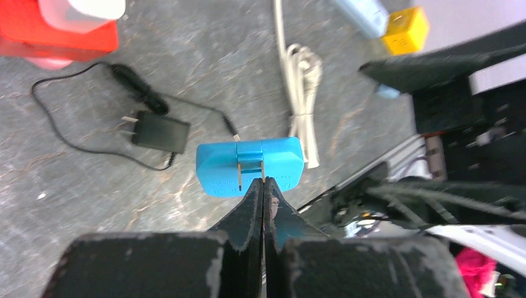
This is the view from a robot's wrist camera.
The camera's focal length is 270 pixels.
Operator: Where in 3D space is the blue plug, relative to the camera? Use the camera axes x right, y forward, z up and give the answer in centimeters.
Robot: (-2.0, 15.7, -0.8)
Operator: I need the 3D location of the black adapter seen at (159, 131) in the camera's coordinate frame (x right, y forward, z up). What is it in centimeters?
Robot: (-10.6, 26.3, 1.8)
